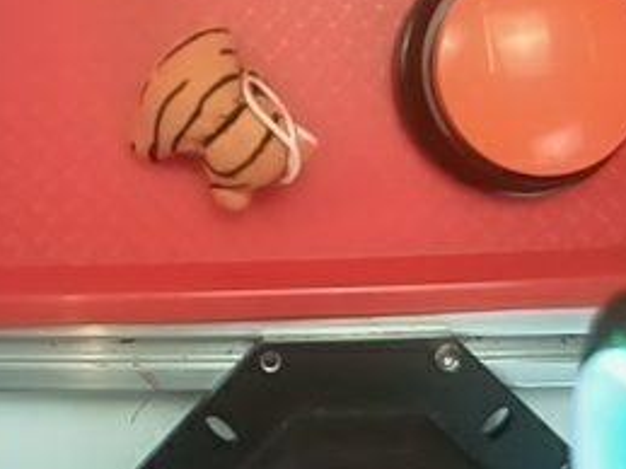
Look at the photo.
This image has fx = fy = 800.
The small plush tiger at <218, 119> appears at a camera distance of 10 in.
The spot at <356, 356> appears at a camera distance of 11 in.
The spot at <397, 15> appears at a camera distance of 11 in.
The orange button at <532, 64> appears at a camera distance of 10 in.
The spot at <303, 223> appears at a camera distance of 11 in.
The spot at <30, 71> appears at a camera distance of 11 in.
